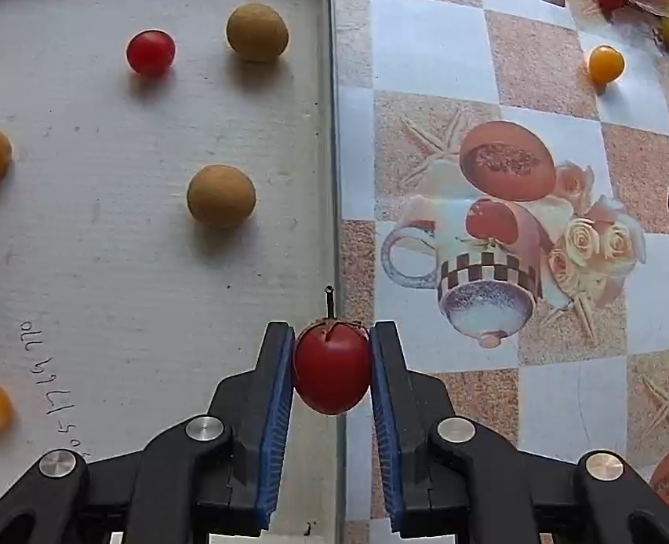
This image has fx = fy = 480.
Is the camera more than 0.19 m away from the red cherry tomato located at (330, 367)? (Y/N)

N.

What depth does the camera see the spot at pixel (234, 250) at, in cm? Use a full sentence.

From where the picture was taken, the spot at pixel (234, 250) is about 18.6 cm away.

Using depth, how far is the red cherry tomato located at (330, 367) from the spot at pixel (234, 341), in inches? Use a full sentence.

The estimated distance from the spot at pixel (234, 341) to the red cherry tomato located at (330, 367) is 3.0 in.

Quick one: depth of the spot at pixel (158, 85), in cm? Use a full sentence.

The distance from the camera to the spot at pixel (158, 85) is 19.2 cm.

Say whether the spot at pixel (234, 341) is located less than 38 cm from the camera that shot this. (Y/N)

Y.

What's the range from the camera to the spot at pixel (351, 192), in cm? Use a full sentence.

The depth of the spot at pixel (351, 192) is 20.1 cm.

